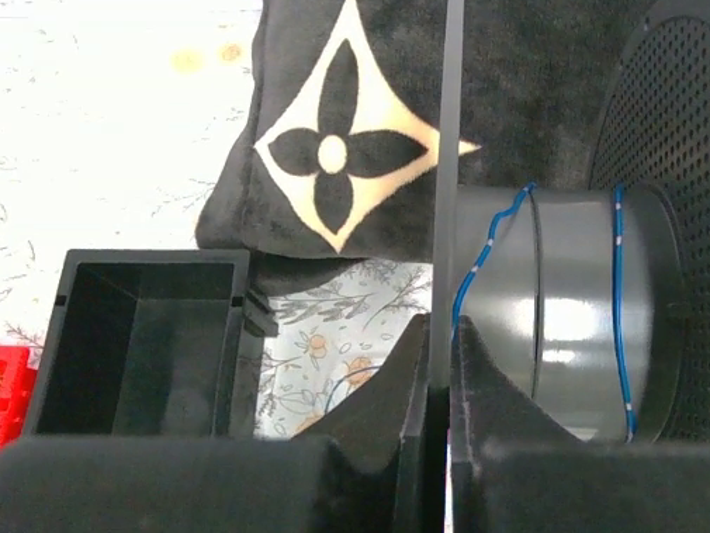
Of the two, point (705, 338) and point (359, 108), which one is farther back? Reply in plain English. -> I think point (359, 108).
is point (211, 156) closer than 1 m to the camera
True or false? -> true
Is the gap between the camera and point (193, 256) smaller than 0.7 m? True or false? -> true
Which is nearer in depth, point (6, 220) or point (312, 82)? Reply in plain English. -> Closer: point (312, 82)
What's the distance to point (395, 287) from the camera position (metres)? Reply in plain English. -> Its depth is about 0.457 m.
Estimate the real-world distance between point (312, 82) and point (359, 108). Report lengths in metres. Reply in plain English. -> Roughly 0.033 m.
